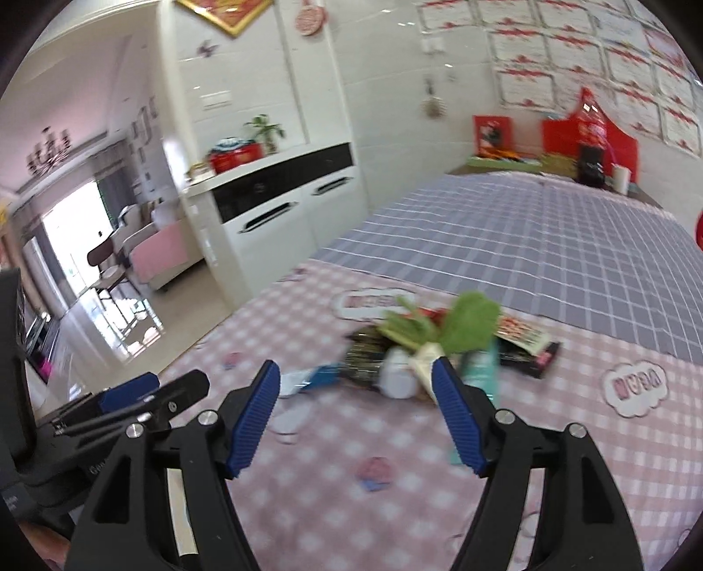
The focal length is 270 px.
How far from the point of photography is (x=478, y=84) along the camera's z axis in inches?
33.38

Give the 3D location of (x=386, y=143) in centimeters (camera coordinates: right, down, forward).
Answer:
(18.5, -76.0, 130.4)

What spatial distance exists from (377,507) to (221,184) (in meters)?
1.06

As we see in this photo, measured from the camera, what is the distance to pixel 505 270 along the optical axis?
29.9cm

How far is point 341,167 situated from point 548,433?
1.49 meters

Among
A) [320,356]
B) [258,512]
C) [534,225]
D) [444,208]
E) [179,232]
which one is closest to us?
[258,512]

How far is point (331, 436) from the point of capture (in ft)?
0.57

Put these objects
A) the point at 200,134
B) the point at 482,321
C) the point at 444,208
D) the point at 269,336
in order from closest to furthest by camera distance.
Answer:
the point at 482,321 → the point at 269,336 → the point at 444,208 → the point at 200,134

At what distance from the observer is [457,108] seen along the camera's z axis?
975mm

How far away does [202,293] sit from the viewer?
2.04m

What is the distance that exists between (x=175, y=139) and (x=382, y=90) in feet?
3.49

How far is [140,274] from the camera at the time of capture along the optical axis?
196.6cm

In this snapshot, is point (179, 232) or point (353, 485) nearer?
point (353, 485)

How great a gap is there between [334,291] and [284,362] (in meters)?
0.12

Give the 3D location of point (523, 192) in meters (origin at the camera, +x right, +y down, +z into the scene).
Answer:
(0.426, -0.235, 0.546)

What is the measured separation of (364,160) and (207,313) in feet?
4.82

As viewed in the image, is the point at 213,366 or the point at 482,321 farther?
the point at 213,366

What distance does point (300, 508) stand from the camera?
129 mm

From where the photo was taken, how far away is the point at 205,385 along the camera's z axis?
0.462 feet

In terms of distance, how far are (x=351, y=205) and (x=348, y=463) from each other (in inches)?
57.64

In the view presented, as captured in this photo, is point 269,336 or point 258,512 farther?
point 269,336

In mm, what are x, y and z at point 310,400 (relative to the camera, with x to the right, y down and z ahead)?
(-34, 94, 206)

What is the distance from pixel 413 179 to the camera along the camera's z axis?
1.33 m
